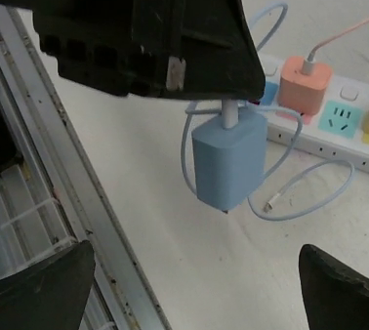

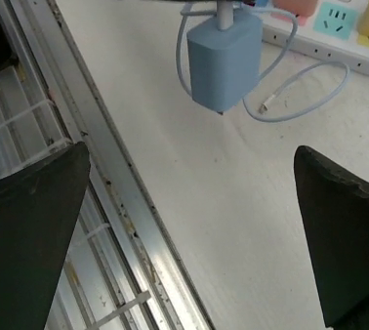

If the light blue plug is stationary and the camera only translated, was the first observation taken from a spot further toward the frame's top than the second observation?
yes
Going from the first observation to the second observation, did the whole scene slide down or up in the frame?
up
